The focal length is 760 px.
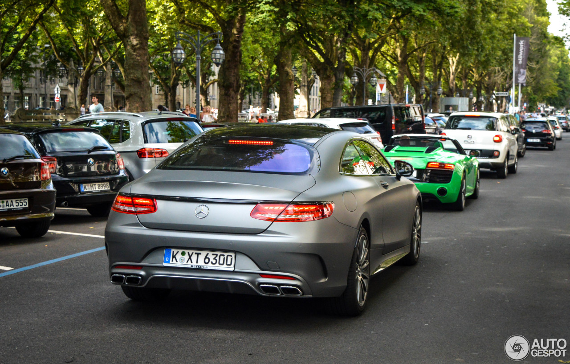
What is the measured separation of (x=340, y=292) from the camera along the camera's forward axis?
5527mm

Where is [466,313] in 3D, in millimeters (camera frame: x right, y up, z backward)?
(1423, -1032, -5980)

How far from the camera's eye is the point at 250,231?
205 inches

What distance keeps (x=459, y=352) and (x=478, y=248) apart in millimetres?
4437

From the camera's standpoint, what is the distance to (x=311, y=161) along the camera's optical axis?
5.74 meters

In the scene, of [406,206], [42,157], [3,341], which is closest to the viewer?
[3,341]

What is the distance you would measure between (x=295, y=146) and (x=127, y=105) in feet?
57.4

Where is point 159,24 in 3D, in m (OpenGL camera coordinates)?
(-7.18, 8.97, -43.41)

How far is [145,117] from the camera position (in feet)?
44.2

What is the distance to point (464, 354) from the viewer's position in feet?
16.0

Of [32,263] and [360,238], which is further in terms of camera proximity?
[32,263]

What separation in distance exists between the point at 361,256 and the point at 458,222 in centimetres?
617

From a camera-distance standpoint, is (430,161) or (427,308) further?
(430,161)

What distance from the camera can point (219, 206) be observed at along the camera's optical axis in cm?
526

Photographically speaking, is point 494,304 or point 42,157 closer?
point 494,304

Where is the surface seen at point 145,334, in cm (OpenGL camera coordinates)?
(-96, -106, -526)

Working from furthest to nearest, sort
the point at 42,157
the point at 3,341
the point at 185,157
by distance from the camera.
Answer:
1. the point at 42,157
2. the point at 185,157
3. the point at 3,341

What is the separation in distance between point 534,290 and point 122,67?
42225 millimetres

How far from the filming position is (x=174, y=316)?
5.79 metres

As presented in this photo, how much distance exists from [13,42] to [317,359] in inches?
2249

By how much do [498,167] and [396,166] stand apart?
13.1 metres

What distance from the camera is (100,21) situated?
136ft

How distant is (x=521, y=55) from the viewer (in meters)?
58.6
